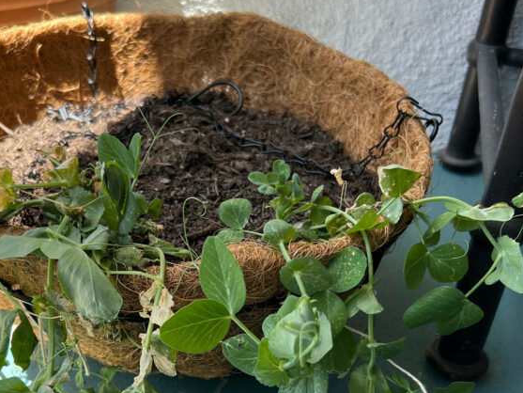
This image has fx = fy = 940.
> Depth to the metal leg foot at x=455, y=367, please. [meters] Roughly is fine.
0.62 m from the camera.
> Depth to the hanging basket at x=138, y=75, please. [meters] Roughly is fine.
0.73 m from the camera.
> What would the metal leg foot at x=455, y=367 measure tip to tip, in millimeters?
Maybe 41 mm.
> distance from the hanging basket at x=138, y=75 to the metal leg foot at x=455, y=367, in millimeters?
Around 330 mm, point to point.
